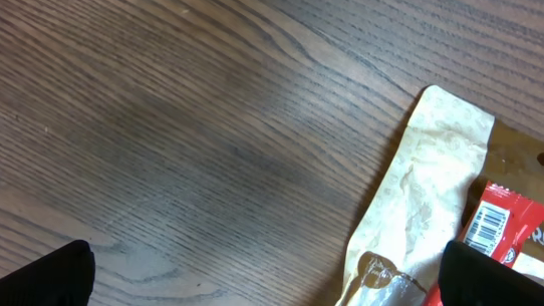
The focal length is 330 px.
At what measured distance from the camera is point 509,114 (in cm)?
18.8

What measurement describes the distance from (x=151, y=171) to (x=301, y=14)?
0.399 feet

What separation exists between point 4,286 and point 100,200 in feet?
0.442

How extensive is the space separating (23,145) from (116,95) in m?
0.064

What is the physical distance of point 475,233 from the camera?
0.166 m

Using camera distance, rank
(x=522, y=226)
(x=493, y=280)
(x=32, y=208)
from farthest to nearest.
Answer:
1. (x=32, y=208)
2. (x=522, y=226)
3. (x=493, y=280)

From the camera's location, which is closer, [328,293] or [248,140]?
[248,140]

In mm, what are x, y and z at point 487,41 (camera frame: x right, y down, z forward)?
(117, -61, 178)

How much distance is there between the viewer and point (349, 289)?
198mm

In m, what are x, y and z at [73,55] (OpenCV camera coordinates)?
(-0.108, -0.053, 0.172)

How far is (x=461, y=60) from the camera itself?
18.0 cm

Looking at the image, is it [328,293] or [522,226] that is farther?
[328,293]

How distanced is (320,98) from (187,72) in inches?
2.95

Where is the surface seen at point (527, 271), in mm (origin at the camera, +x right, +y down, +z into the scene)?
(136, 63, 179)

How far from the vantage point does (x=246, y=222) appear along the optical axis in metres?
0.198

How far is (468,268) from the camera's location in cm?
8.1

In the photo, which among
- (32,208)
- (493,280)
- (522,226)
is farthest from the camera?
(32,208)

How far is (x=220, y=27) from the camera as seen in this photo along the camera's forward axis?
17.1cm

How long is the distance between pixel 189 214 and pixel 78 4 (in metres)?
0.130

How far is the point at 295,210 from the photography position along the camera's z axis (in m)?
0.197

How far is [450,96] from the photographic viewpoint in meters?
0.184

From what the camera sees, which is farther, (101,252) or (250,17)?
(101,252)

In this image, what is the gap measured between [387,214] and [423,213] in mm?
18
